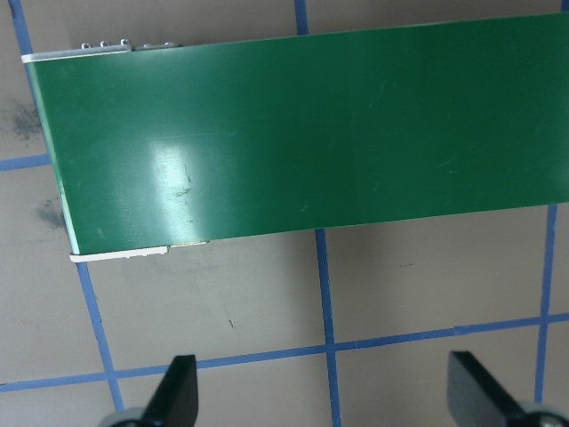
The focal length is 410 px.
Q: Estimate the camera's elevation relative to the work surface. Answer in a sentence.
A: The camera is at 39.4 cm.
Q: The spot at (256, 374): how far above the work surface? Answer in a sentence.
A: Its height is 0.0 cm.
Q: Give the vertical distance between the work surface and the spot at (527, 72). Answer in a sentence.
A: It's 6.3 cm up.
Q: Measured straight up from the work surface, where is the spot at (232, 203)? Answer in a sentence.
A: It's 6.9 cm up.
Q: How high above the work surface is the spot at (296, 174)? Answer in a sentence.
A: It's 6.8 cm up.
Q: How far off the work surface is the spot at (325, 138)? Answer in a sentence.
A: It's 6.6 cm up.
